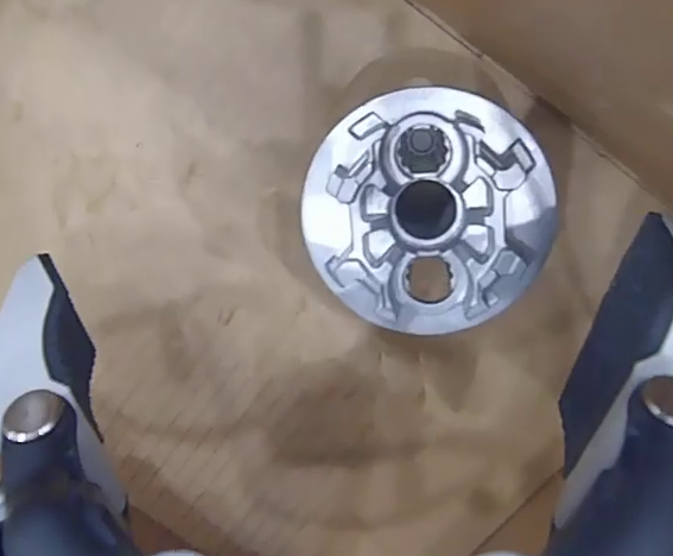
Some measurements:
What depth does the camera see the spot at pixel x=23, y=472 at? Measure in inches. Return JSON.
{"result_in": 3.2}
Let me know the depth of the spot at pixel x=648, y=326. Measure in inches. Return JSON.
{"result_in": 3.4}
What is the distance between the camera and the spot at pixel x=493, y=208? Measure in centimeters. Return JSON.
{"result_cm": 15.2}
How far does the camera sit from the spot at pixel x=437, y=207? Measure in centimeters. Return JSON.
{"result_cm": 15.4}
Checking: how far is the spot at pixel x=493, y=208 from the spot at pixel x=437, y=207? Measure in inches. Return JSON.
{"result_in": 0.6}
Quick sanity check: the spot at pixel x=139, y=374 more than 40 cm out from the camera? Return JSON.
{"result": false}
